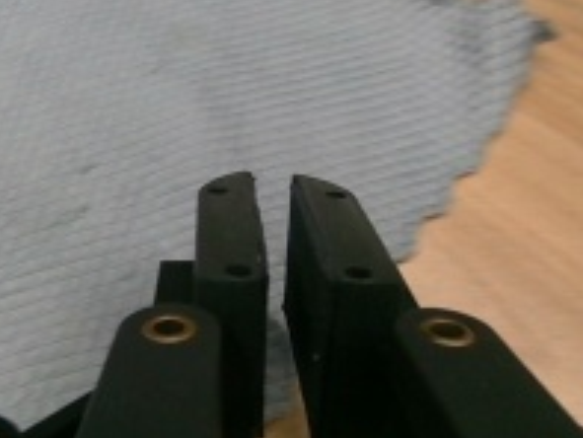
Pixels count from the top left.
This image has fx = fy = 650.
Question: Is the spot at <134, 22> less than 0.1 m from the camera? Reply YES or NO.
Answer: NO

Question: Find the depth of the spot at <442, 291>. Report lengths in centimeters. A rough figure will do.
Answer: 13

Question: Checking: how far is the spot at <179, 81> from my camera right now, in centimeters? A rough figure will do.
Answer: 14

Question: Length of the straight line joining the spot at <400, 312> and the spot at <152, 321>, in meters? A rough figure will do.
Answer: 0.03

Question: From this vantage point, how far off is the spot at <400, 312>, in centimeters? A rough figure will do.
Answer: 8

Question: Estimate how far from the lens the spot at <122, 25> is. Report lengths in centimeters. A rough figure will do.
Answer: 15

